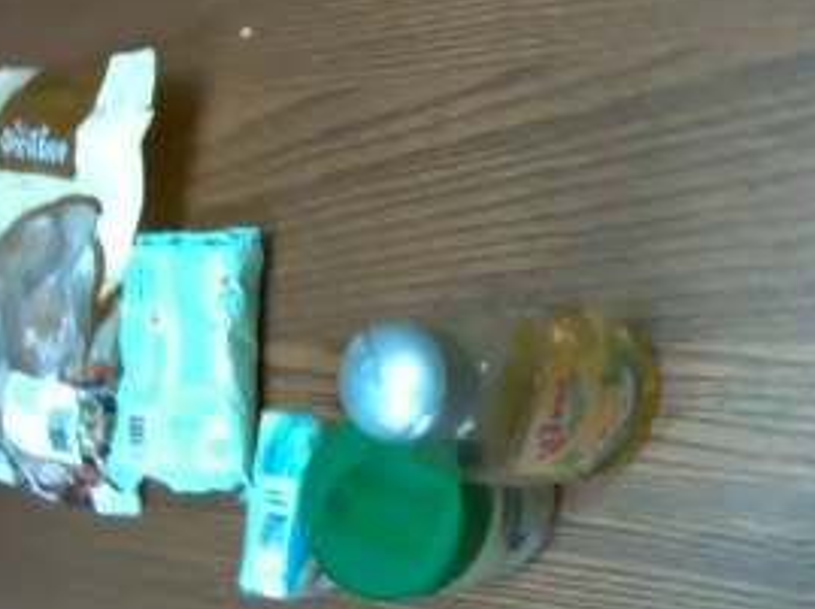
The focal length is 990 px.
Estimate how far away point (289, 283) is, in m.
0.463
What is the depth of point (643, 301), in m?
0.394
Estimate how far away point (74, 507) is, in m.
0.494
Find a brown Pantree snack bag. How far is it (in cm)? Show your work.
Location: (4, 422)
Endpoints: (13, 483), (28, 71)
Apparent size = √((28 − 13)² + (483 − 71)²) = 412 px
True size ≈ 21.4 cm
Depth = focal length × true size ÷ apparent size = 990 × 21.4 ÷ 412 = 51.4 cm
